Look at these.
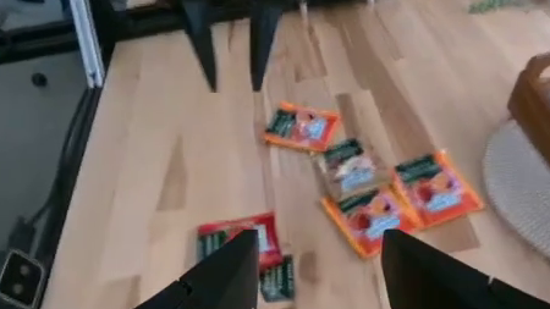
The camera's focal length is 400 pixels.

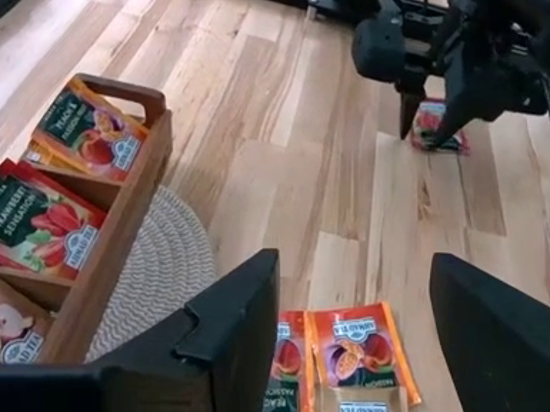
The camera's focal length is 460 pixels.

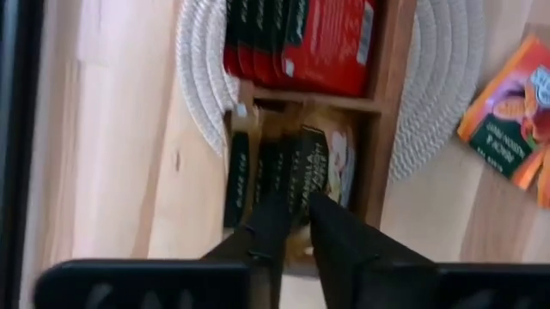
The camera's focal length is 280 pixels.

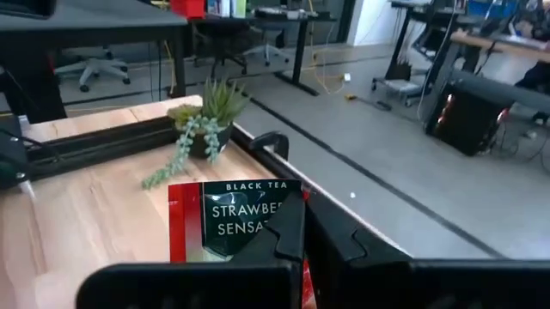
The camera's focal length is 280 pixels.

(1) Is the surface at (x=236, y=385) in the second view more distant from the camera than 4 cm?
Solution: Yes
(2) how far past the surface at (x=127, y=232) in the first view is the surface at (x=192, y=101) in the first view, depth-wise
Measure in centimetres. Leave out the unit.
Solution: 12.5
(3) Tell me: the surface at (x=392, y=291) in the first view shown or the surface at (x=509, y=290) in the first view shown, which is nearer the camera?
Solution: surface at (x=509, y=290) in the first view shown
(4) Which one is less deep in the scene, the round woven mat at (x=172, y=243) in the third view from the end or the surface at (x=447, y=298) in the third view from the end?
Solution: surface at (x=447, y=298) in the third view from the end
